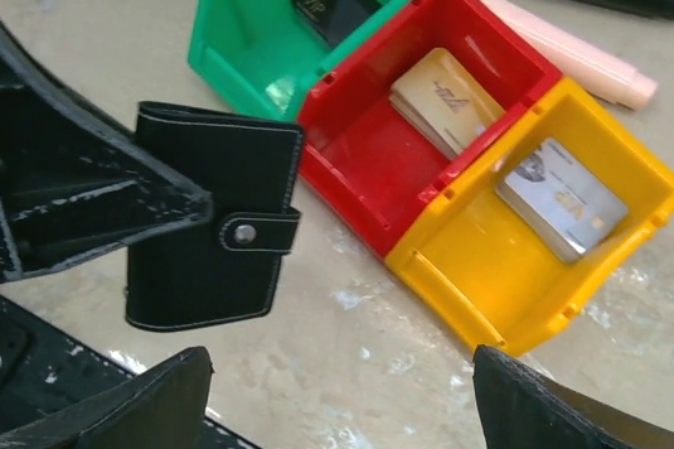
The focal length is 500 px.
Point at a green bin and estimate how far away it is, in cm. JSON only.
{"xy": [256, 52], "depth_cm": 44.3}
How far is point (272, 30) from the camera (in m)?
0.442
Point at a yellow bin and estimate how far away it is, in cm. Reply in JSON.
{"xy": [469, 256], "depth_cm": 41.0}
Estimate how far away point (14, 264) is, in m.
0.165
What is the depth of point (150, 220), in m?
0.200
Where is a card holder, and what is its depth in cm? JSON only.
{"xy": [203, 275], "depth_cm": 23.4}
